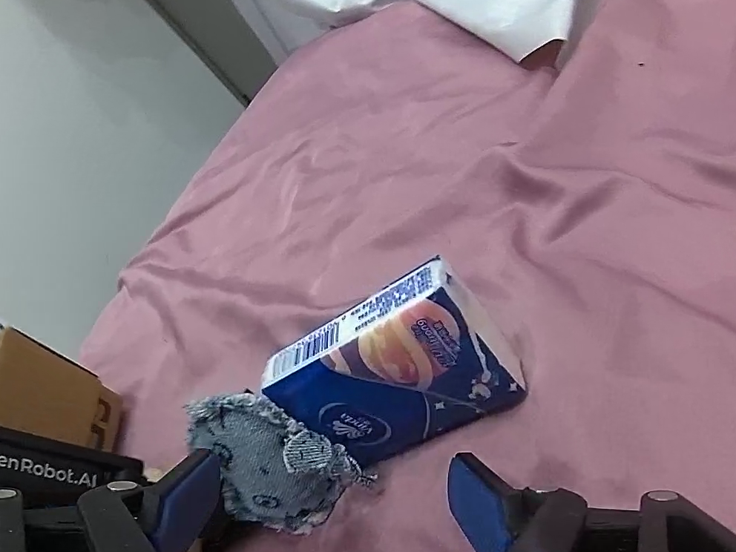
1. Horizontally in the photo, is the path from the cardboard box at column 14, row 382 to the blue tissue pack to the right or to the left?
right
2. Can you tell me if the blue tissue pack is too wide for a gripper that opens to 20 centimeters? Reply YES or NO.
NO
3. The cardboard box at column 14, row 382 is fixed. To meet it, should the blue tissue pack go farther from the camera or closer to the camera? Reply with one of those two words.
farther
